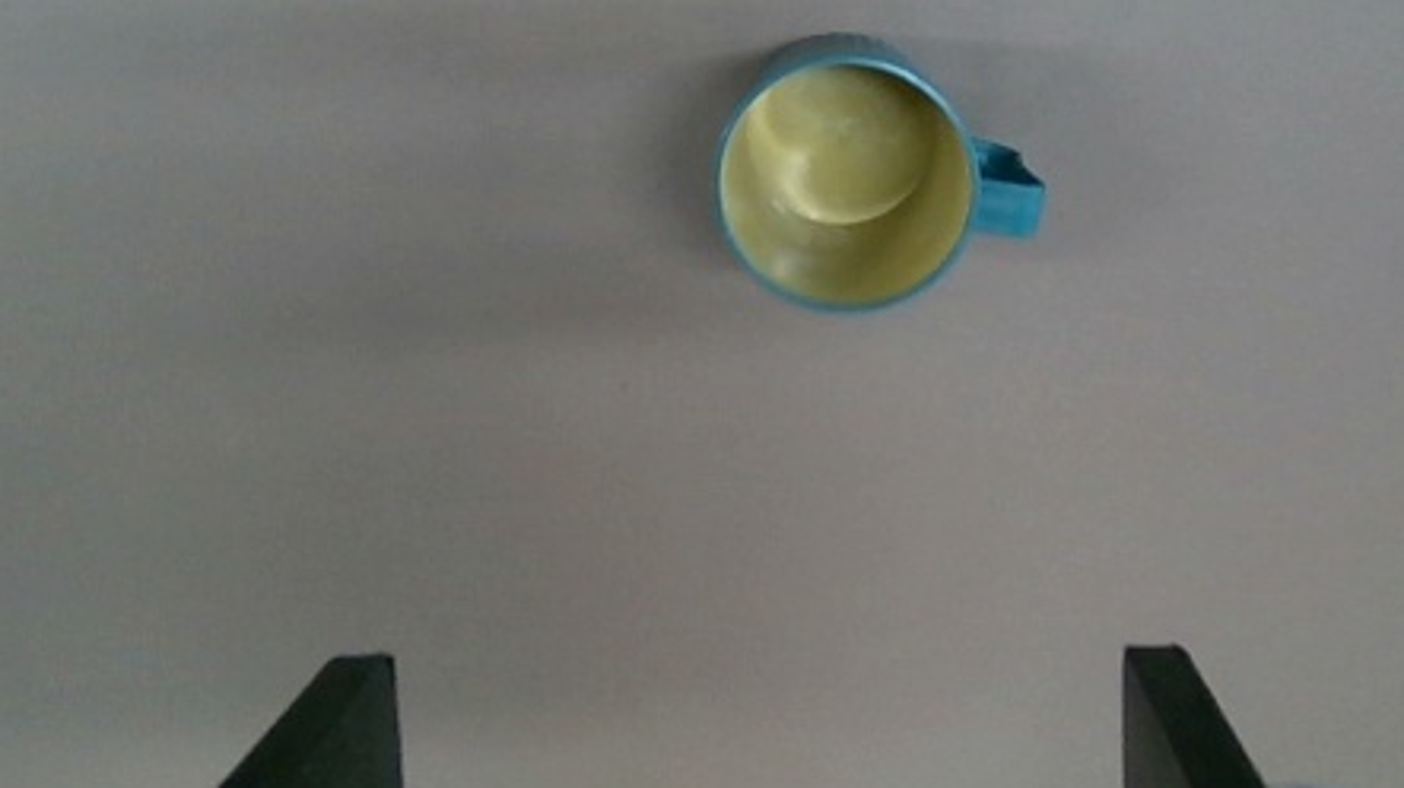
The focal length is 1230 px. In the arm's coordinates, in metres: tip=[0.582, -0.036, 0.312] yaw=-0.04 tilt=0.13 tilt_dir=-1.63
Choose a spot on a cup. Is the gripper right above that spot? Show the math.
Cup: pixel (859, 185)
Where the gripper would land: (808, 179)
Offset right in the picture ≈ 0.019 m
Offset up in the picture ≈ -0.003 m
Picture right, in the arm's axes = (cos(yaw), sin(yaw)) = (cos(-0.04), sin(-0.04)) = (0.999, -0.040)
Picture up, in the arm's axes = (-sin(yaw), cos(yaw)) = (0.040, 0.999)
Move = offset right · picture right + offset up · picture up = 0.019 · (0.999, -0.040) + (-0.003) · (0.040, 0.999) = (0.019, -0.004) m
New position = tip + move = (0.582, -0.036) + (0.019, -0.004) = (0.601, -0.040) m
Distance to move = √(0.019² + (-0.004)²) = 0.019 m
Lined up (within 0.02 m)? 0.019 < 0.02, so yes
